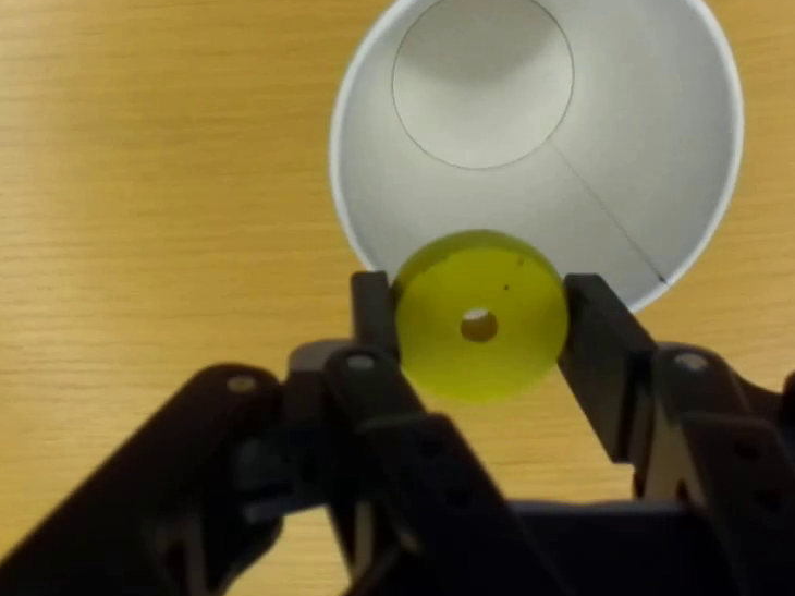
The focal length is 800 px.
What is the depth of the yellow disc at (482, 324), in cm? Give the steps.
Real span ~ 3.5 cm
Endpoints: (469, 231), (493, 400)
Span in pixels = sqrt((493 - 469)**2 + (400 - 231)**2) = 171 px
Distance from the camera = focal length * real span / span in pixels = 800 * 3.5 / 171 = 16.4 cm
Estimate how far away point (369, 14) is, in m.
0.270
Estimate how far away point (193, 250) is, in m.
0.302
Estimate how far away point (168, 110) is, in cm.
28.7
